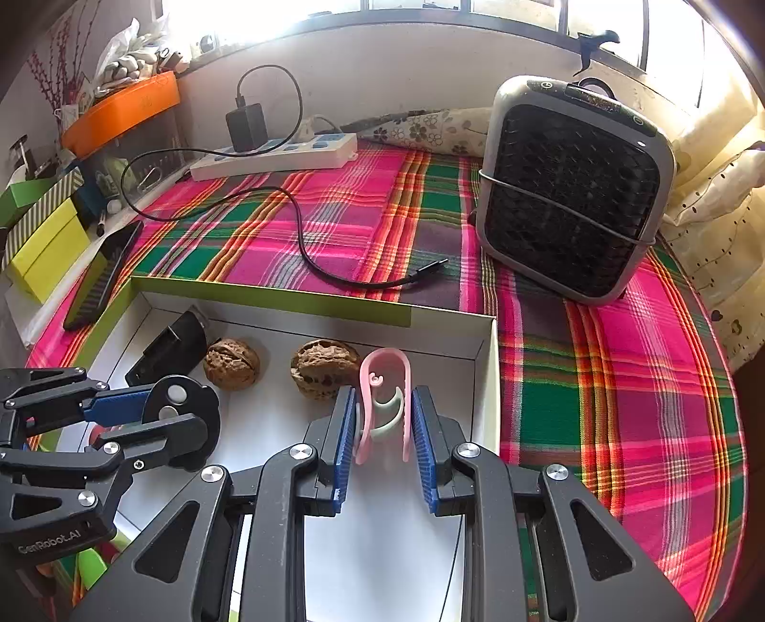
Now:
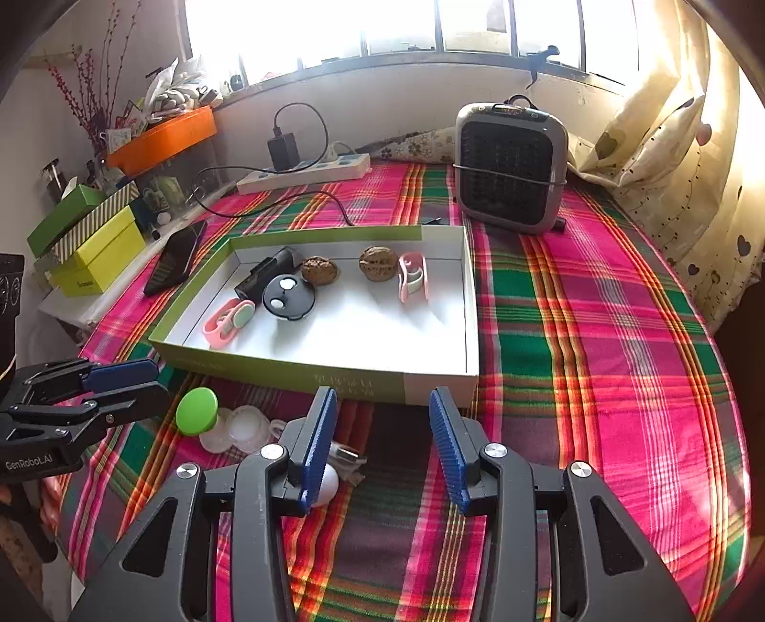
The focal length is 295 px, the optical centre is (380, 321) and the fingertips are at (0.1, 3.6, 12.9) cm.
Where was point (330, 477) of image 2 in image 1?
out of view
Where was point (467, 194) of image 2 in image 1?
[499, 227]
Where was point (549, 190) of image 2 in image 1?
[634, 250]
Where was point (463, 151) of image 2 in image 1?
[503, 153]
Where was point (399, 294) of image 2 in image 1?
[355, 451]
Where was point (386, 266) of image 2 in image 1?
[333, 389]
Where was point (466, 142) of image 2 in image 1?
[512, 139]
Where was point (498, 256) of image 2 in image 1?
[536, 351]
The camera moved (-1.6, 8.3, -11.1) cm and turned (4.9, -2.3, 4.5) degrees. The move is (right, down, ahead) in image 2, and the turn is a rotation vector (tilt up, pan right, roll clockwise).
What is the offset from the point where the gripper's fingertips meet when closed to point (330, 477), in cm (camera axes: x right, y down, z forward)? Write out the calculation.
In image 1: out of view, so can't triangulate
Depth by eye ≈ 12.7 cm
Right of the camera ≈ -2.4 cm
Down from the camera ≈ 7.6 cm
From the fingertips = (right, down, depth) − fingertips = (-2.4, 7.6, 12.7) − (0.1, 3.6, 12.9) = (-2.5, 4.0, -0.2) cm
If I closed now, would that point be between the fingertips? no
